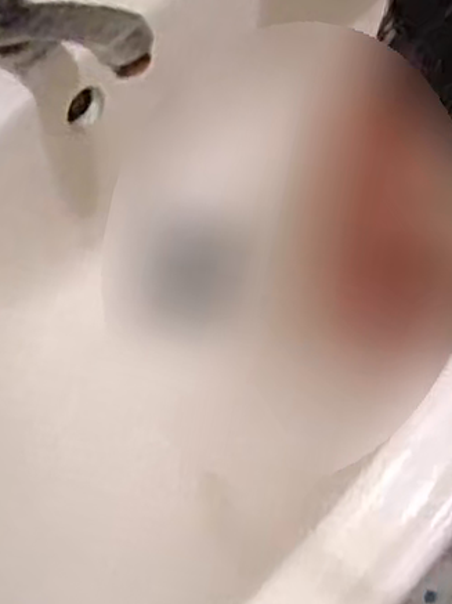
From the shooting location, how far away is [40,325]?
1.551ft

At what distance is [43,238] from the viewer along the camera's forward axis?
48.0 centimetres

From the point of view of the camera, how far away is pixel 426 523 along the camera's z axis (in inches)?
13.42

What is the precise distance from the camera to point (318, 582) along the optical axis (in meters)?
0.340

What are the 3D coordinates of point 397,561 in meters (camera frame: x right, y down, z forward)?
(0.060, 0.090, 0.336)

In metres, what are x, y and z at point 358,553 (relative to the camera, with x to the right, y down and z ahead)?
(0.047, 0.088, 0.343)

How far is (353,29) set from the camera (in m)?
0.523

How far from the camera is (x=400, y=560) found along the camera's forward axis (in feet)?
1.102

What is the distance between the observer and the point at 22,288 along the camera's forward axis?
1.540 ft

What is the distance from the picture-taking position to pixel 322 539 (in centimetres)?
35.1

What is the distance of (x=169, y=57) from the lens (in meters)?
0.510
